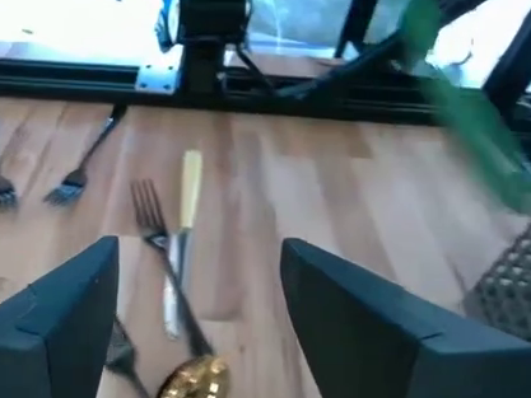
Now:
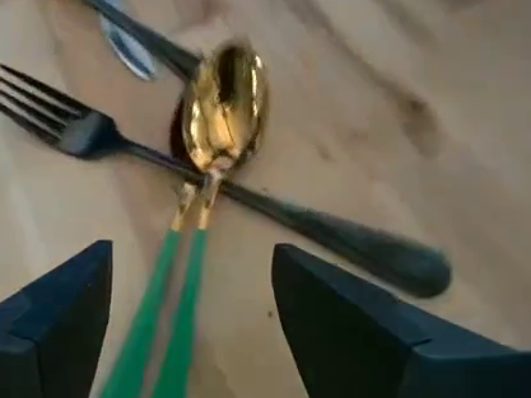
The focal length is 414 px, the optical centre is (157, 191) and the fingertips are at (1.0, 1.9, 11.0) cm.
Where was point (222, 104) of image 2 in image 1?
out of view
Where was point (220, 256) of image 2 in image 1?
out of view
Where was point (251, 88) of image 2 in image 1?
out of view
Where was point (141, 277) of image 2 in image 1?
out of view
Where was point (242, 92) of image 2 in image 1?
[203, 397]
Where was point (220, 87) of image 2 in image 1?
[194, 388]
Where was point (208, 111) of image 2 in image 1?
out of view
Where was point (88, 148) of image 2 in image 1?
[114, 362]
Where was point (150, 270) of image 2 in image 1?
out of view
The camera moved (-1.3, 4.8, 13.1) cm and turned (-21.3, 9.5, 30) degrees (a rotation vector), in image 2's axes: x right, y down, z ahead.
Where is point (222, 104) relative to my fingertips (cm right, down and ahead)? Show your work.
In image 1: out of view, so can't triangulate
Depth ≈ 18.0 cm
Right of the camera = (x - centre x) * depth / focal length = (222 - 157) * 18.0 / 414 = 2.8 cm
Down from the camera = (y - centre y) * depth / focal length = (104 - 191) * 18.0 / 414 = -3.8 cm
From the fingertips = (right, down, depth) - fingertips = (2.8, -3.8, 18.0) - (1.0, 1.9, 11.0) = (1.8, -5.7, 7.0) cm
Is that point where the fingertips would close? no
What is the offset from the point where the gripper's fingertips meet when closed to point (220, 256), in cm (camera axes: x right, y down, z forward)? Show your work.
In image 1: out of view, so can't triangulate
Depth ≈ 17.1 cm
Right of the camera = (x - centre x) * depth / focal length = (220 - 157) * 17.1 / 414 = 2.6 cm
Down from the camera = (y - centre y) * depth / focal length = (256 - 191) * 17.1 / 414 = 2.7 cm
From the fingertips = (right, down, depth) - fingertips = (2.6, 2.7, 17.1) - (1.0, 1.9, 11.0) = (1.6, 0.8, 6.1) cm
Is that point where the fingertips would close? no
